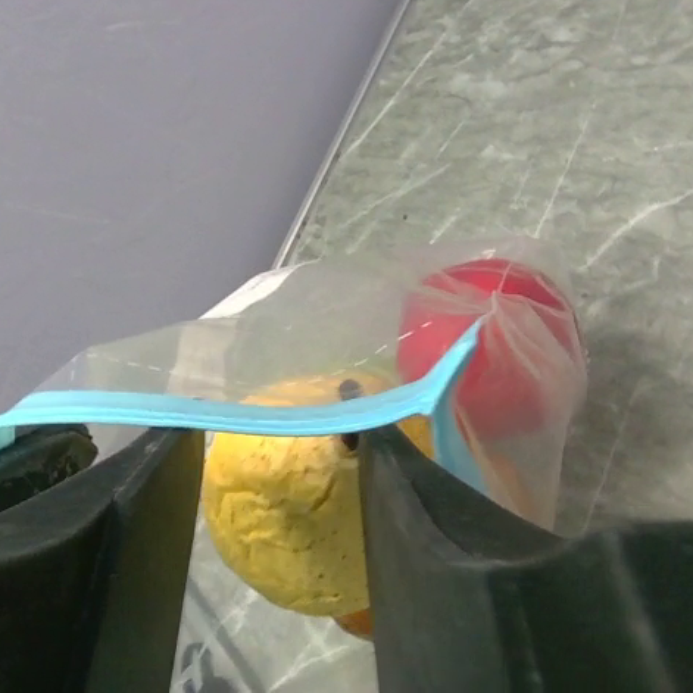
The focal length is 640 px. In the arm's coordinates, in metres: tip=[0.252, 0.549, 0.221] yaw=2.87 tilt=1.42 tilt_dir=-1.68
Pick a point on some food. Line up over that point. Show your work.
Food: at (281, 495)
Where the gripper would land: (636, 529)
Error right in the picture ≈ -0.004 m
Error up in the picture ≈ -0.017 m, ignoring height (the point only appears above the landing spot because of the viewpoint)
Picture right, in the arm's axes = (cos(yaw), sin(yaw)) = (cos(2.87), sin(2.87)) = (-0.963, 0.268)
Picture up, in the arm's axes = (-sin(yaw), cos(yaw)) = (-0.268, -0.963)
Move = error right * picture right + error up * picture up = -0.004 * (-0.963, 0.268) + (-0.017) * (-0.268, -0.963) = (0.008, 0.015) m
Goal = tip + move = (0.252, 0.549) + (0.008, 0.015) = (0.260, 0.564) m
Length of the move = sqrt(0.008^2 + 0.015^2) = 0.017 m
Already lined up (within 0.02 m)? 0.017 < 0.02, so yes
